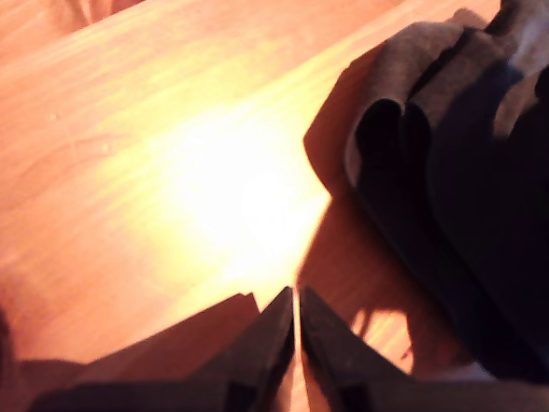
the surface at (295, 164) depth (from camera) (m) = 0.17
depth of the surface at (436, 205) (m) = 0.18
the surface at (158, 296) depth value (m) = 0.14
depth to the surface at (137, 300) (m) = 0.14
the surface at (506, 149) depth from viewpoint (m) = 0.20
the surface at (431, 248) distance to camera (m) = 0.18
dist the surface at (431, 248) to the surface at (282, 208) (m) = 0.07
